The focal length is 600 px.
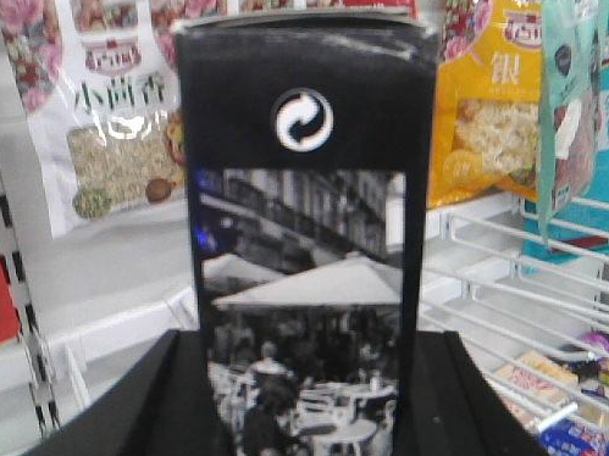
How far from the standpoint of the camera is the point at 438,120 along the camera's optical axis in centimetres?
70.8

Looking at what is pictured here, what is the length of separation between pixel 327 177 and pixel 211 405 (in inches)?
1.58

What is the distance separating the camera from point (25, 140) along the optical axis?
0.480 metres

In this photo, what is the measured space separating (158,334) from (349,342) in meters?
0.503

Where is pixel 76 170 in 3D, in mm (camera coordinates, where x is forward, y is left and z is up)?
(445, 168, 43)

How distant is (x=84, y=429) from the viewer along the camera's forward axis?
7.8cm

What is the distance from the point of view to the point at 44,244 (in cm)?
51.0

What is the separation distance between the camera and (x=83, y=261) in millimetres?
532

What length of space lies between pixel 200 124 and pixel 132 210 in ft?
1.377

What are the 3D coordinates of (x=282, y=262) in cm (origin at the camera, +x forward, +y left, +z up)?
(8.1, 0.3, -0.5)

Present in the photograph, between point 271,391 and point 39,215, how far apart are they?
46.6 centimetres

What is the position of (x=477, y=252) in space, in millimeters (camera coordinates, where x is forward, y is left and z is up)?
(829, -240, -35)

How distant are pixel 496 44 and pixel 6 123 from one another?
501mm

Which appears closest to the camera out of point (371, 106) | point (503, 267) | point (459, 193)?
point (371, 106)

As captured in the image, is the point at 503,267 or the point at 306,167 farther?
the point at 503,267

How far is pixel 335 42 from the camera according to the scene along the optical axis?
0.077 metres

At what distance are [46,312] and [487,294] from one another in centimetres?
60.4

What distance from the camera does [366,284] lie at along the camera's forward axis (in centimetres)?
8.2

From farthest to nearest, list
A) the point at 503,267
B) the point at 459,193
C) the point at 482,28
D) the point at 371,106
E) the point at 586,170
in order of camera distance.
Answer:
the point at 503,267, the point at 459,193, the point at 482,28, the point at 586,170, the point at 371,106

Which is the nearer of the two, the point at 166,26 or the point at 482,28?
the point at 166,26

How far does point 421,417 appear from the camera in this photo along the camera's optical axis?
87 mm

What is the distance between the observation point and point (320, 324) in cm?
8.4

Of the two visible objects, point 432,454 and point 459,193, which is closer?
point 432,454
